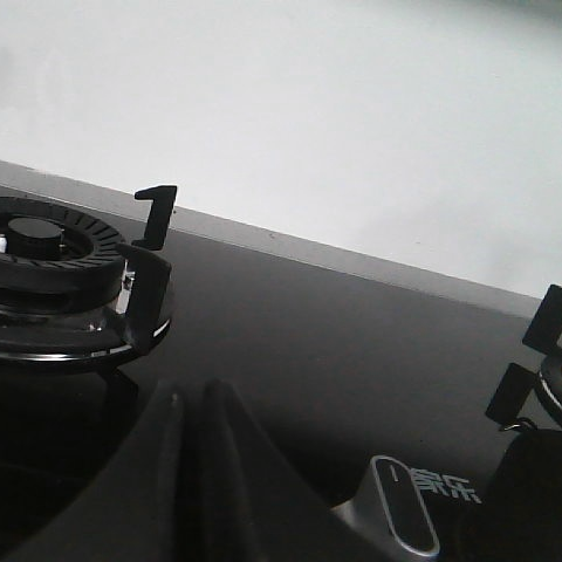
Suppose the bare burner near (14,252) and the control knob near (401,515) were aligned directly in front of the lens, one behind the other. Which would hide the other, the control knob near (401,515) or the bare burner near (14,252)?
the control knob
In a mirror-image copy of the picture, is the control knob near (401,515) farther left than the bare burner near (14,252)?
yes
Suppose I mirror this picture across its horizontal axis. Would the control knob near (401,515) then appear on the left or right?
right
